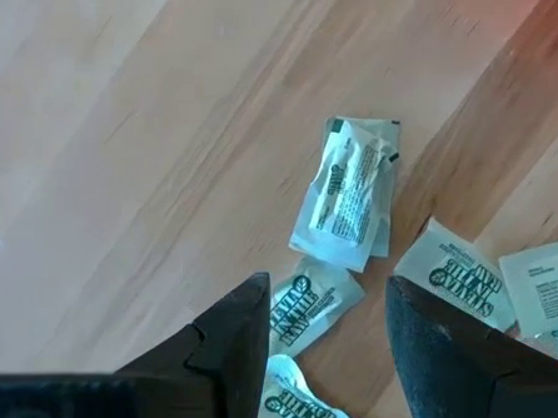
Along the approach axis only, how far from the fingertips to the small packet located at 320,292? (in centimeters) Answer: 6.8 cm
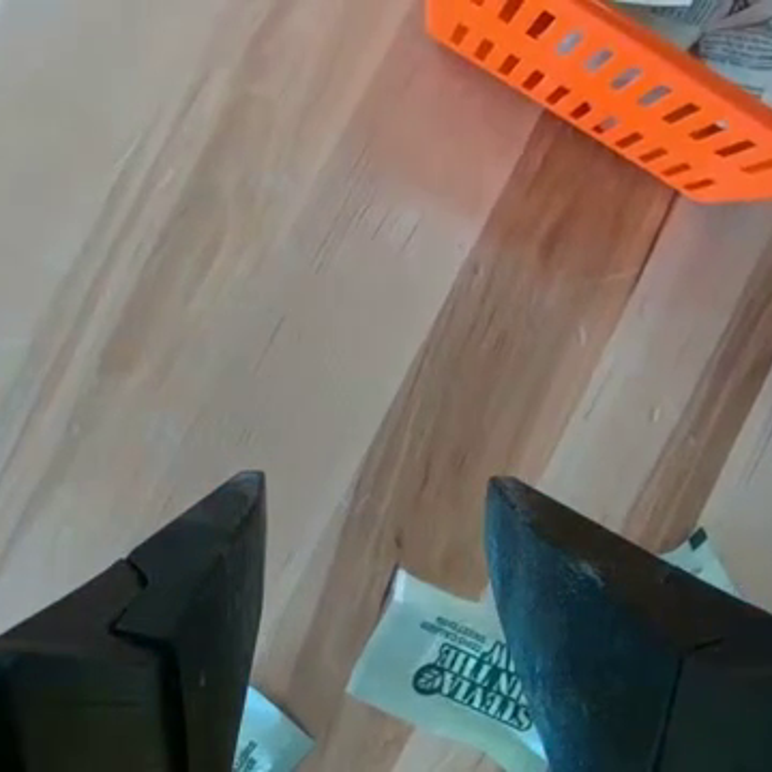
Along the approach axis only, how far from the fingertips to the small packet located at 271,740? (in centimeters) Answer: 3.5 cm
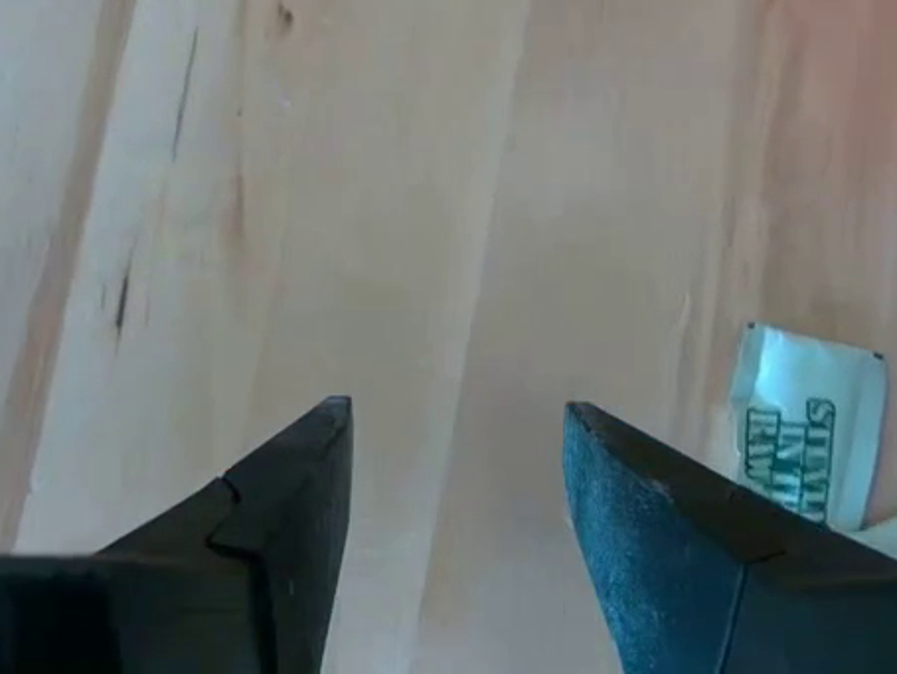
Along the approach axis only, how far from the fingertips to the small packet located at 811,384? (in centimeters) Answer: 2.9 cm
